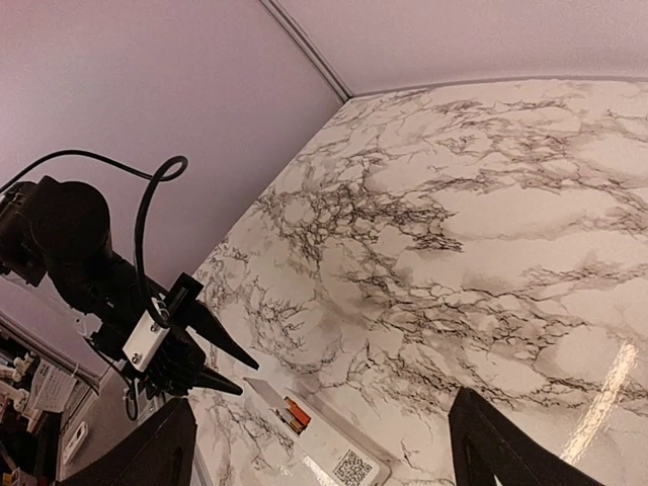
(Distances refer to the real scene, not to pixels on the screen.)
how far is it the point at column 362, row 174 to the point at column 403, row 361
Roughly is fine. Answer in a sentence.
Taking depth into account, the point at column 362, row 174 and the point at column 403, row 361 are 338 millimetres apart.

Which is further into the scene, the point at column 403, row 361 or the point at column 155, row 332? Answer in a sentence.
As for the point at column 403, row 361 and the point at column 155, row 332, the farther away is the point at column 403, row 361.

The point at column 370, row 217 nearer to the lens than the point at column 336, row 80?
Yep

